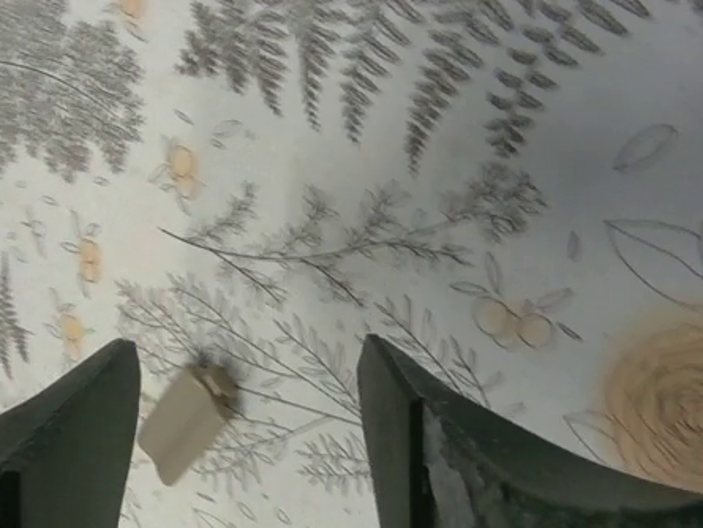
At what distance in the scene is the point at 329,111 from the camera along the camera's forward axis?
0.181 m

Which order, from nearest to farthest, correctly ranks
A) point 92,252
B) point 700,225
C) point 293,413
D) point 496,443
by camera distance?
point 496,443, point 700,225, point 293,413, point 92,252

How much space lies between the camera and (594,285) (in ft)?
0.515

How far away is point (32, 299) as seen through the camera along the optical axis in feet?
0.882

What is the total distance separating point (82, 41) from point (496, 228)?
0.153 m

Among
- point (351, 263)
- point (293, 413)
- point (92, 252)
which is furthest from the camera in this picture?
point (92, 252)

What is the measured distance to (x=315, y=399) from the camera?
0.664ft

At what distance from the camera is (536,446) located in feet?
0.300

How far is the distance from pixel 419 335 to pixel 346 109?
0.201 feet

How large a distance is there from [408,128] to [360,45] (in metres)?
0.024

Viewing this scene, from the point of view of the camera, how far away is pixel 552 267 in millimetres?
161

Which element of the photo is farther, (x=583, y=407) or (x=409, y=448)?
(x=583, y=407)

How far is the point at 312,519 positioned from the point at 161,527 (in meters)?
0.075

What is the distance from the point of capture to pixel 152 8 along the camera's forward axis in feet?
0.669

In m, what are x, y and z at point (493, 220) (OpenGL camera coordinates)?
(0.032, 0.010, -0.165)

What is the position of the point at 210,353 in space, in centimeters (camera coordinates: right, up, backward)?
(-4.7, -2.9, -22.1)

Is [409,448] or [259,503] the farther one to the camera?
[259,503]

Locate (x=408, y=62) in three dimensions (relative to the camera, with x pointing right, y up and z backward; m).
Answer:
(0.013, 0.048, -0.167)

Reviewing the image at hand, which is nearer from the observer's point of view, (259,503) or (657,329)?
(657,329)

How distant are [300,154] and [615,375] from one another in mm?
94

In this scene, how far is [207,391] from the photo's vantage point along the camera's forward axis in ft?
0.724

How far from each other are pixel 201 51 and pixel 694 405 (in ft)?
0.505

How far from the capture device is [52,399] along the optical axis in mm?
102
